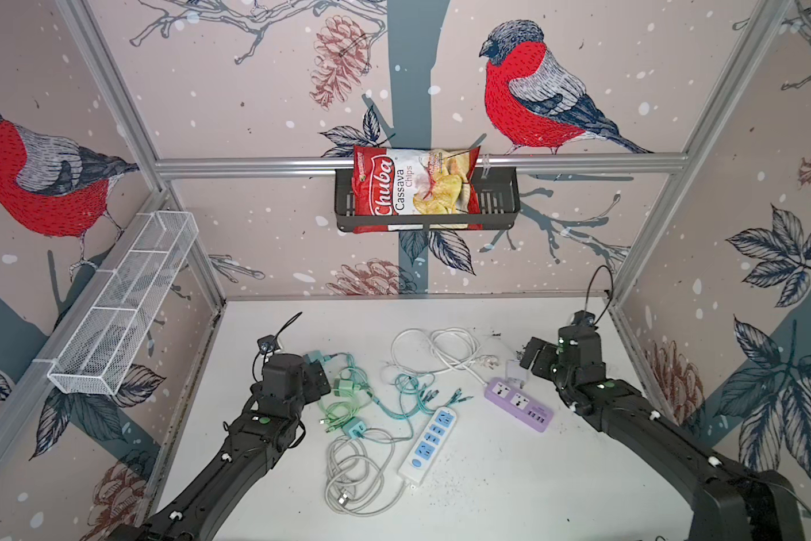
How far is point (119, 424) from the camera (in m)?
0.85
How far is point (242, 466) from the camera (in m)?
0.54
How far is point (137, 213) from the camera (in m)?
0.92
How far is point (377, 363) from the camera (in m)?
1.05
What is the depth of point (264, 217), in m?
1.09
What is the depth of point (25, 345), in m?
0.66
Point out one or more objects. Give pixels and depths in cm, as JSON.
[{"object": "white power strip cord", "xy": [446, 349], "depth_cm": 111.1}]
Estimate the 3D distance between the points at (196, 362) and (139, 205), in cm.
43.1
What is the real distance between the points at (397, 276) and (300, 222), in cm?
31.8
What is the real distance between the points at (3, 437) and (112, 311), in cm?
28.5
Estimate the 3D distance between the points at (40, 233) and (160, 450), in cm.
53.2
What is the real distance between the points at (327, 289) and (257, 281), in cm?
20.8
